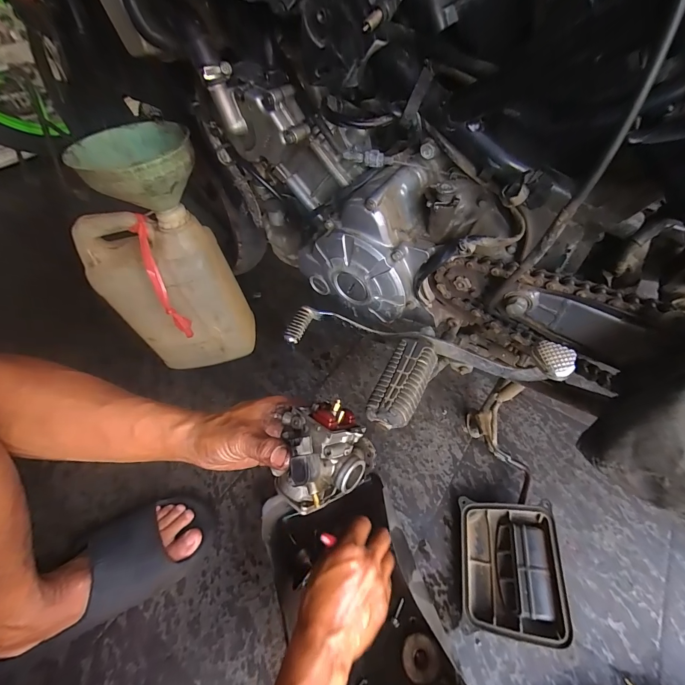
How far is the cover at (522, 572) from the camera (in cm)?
44.1
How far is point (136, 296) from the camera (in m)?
0.522
